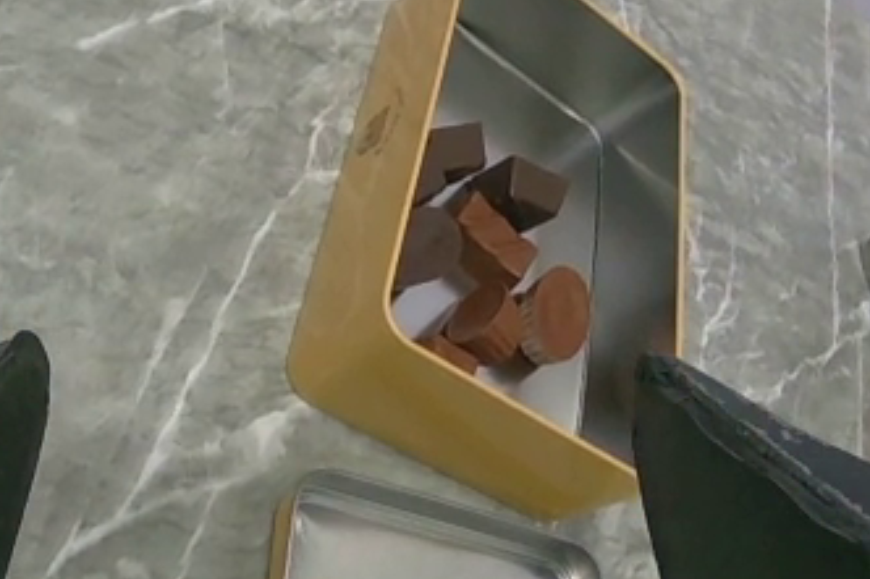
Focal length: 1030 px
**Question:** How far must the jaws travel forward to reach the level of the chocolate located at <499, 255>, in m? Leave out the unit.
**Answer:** 0.144

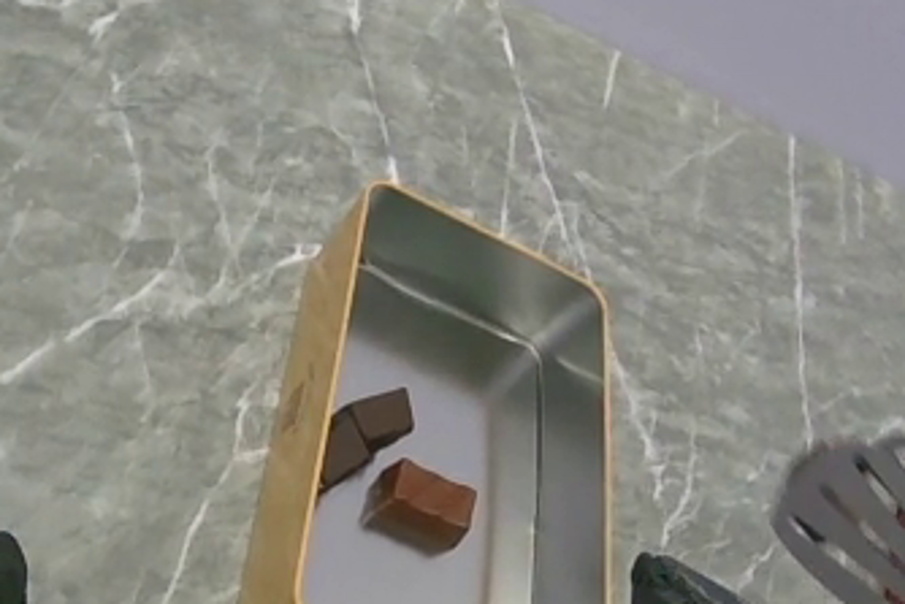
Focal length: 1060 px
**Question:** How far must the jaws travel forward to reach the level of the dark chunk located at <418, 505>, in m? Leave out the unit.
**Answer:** 0.147

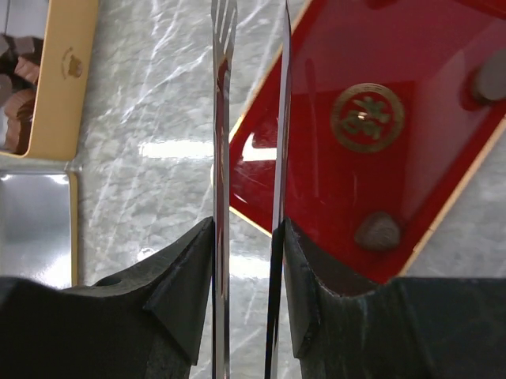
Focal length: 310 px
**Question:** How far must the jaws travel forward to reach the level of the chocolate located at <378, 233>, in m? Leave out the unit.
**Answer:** 0.041

